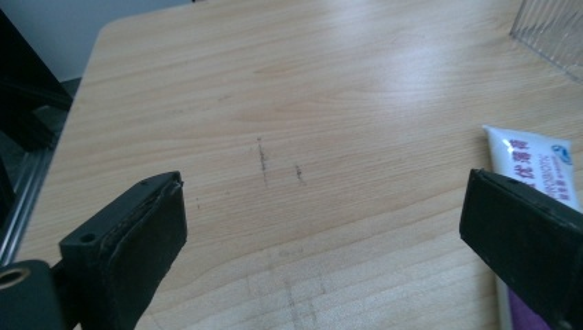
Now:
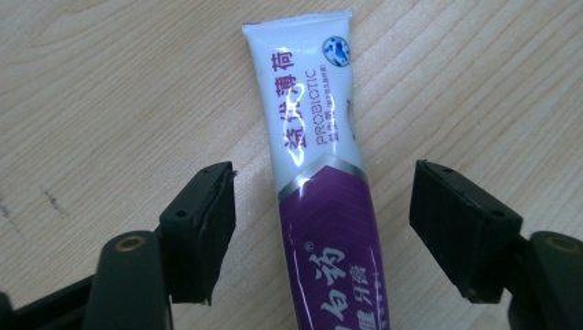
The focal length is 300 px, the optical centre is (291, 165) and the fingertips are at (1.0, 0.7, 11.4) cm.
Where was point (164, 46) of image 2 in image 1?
[413, 121]
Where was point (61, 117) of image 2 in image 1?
[328, 132]
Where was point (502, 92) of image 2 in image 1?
out of view
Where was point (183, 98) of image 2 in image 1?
[419, 151]
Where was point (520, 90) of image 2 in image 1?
out of view
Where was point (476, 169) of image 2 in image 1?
out of view
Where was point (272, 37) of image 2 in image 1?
[508, 134]
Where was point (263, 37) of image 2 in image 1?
[500, 132]
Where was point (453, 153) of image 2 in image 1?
out of view
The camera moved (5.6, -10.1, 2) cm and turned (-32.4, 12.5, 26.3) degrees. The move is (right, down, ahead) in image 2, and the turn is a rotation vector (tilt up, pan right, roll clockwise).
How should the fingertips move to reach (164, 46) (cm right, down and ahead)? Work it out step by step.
Same point in image 1: (413, 121)
Lens distortion: small
Corrected for the turn = (413, 121) rotated by (32.4, -12.5, -26.3) degrees = (284, -133)
Disparity in y = -133 - 46 = -179 px
Pixels from centre = -133 - 165 = -298 px
Depth = (focal length * move down - pixels from centre * move ahead) / disparity = (300 * (-10.1) - (-298) * 2) / (-179) = (-3030 - (-596)) / (-179) = -2434 / (-179) = 13.6 cm
Right of the camera = (x - centre x) * depth / focal length = (164 - 291) * 13.6 / 300 = -5.8 cm
Down from the camera = (y - centre y) * depth / focal length = (46 - 165) * 13.6 / 300 = -5.4 cm
From the fingertips = (right, down, depth) - fingertips = (-5.8, -5.4, 13.6) - (1.0, 0.7, 11.4) = (-6.8, -6.1, 2.2) cm
Between the fingers? no
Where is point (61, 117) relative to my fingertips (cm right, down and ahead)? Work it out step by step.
Same point in image 1: (328, 132)
Lens distortion: small
Corrected for the turn = (328, 132) rotated by (32.4, -12.5, -26.3) degrees = (193, -70)
Disparity in y = -70 - 117 = -187 px
Pixels from centre = -70 - 165 = -235 px
Depth = (focal length * move down - pixels from centre * move ahead) / disparity = (300 * (-10.1) - (-235) * 2) / (-187) = (-3030 - (-470)) / (-187) = -2560 / (-187) = 13.7 cm
Right of the camera: about -10.7 cm
Down from the camera: about -2.2 cm
From the fingertips = (right, down, depth) - fingertips = (-10.7, -2.2, 13.7) - (1.0, 0.7, 11.4) = (-11.7, -2.9, 2.3) cm
Between the fingers? no
